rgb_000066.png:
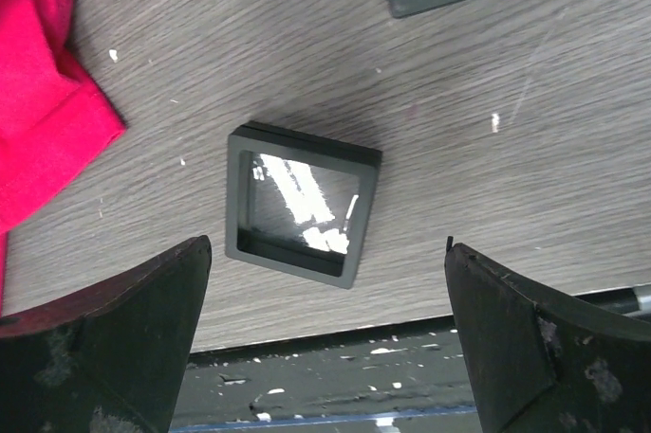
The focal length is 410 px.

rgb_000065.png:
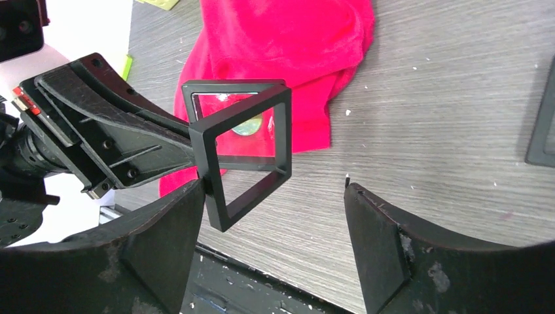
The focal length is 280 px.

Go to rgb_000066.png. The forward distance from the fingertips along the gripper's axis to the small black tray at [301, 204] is 5.6 cm.
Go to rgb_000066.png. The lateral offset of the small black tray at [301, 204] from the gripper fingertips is 1.4 cm to the left.
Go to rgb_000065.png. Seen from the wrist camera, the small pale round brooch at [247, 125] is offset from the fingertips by 1.5 cm to the left.
